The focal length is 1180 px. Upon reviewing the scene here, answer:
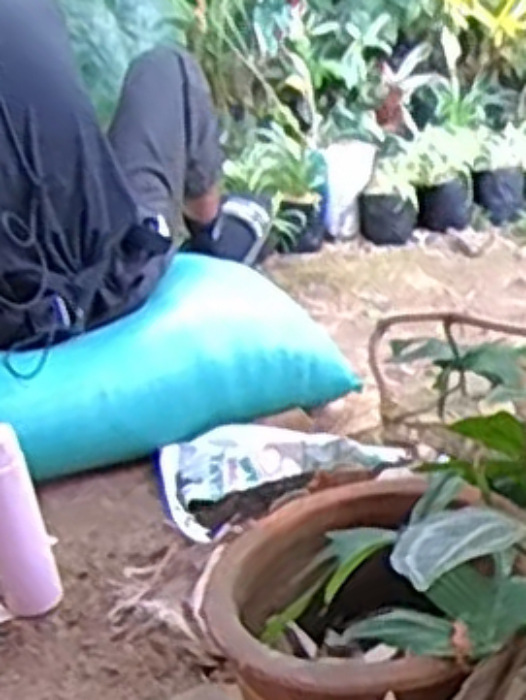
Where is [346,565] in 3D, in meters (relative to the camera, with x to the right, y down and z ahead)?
(0.070, 0.180, 0.976)

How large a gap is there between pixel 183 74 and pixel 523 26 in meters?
1.152

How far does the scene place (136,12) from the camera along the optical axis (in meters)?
2.581

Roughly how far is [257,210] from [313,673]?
5.129 feet

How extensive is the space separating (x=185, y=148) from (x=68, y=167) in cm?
31.8

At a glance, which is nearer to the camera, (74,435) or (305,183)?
(74,435)

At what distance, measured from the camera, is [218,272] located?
194.6 centimetres

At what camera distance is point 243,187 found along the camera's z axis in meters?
2.532

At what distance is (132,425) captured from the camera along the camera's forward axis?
67.51 inches

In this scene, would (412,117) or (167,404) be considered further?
(412,117)

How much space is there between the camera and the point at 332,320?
2.282 m

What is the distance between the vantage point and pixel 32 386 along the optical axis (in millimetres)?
1656

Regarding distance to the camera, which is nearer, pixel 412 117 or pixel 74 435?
pixel 74 435

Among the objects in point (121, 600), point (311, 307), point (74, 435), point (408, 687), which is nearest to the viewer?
point (408, 687)

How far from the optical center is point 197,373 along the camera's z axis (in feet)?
5.723

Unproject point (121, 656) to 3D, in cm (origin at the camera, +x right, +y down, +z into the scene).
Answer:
(-16.8, 36.2, 137.3)

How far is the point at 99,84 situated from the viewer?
2.541 m

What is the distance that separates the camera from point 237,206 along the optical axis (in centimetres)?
238.4

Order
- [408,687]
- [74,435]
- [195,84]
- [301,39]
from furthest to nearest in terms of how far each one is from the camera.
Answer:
[301,39], [195,84], [74,435], [408,687]

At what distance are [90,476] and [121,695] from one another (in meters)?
0.501

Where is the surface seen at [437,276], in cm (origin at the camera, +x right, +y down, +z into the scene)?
(36.2, -15.0, 248.9)

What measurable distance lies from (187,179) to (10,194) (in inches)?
15.79

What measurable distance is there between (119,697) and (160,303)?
75.9 cm
